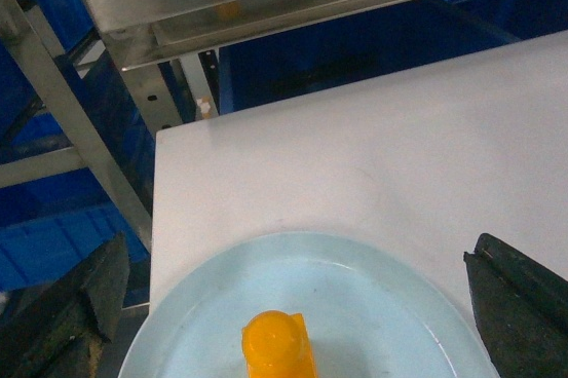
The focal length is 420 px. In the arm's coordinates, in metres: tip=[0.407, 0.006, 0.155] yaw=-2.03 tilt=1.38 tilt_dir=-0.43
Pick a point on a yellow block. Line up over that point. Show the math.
Yellow block: pixel (276, 348)
Spot straight below the gripper: below the image
Error right in the image ~ -0.019 m
Error up in the image ~ 0.016 m
Image right, in the arm's axes = (cos(yaw), sin(yaw)) = (cos(-2.03), sin(-2.03)) = (-0.443, -0.896)
Image up, in the arm's axes = (-sin(yaw), cos(yaw)) = (0.896, -0.443)
Move = error right * image right + error up * image up = -0.019 * (-0.443, -0.896) + 0.016 * (0.896, -0.443) = (0.023, 0.010) m
Goal = tip + move = (0.407, 0.006) + (0.023, 0.010) = (0.430, 0.016) m
Length of the move = sqrt(0.023**2 + 0.010**2) = 0.025 m
Lined up before moving (within 0.02 m)? 0.025 >= 0.02, so no
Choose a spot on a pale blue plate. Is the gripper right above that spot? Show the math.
Pale blue plate: pixel (388, 338)
Spot straight below the gripper: below the image
Error right in the image ~ 0.031 m
Error up in the image ~ 0.040 m
Image right, in the arm's axes = (cos(yaw), sin(yaw)) = (cos(-2.03), sin(-2.03)) = (-0.443, -0.896)
Image up, in the arm's axes = (-sin(yaw), cos(yaw)) = (0.896, -0.443)
Move = error right * image right + error up * image up = 0.031 * (-0.443, -0.896) + 0.040 * (0.896, -0.443) = (0.022, -0.045) m
Goal = tip + move = (0.407, 0.006) + (0.022, -0.045) = (0.429, -0.039) m
Length of the move = sqrt(0.022**2 + (-0.045)**2) = 0.050 m
Lined up (within 0.02 m)? 0.050 >= 0.02, so no
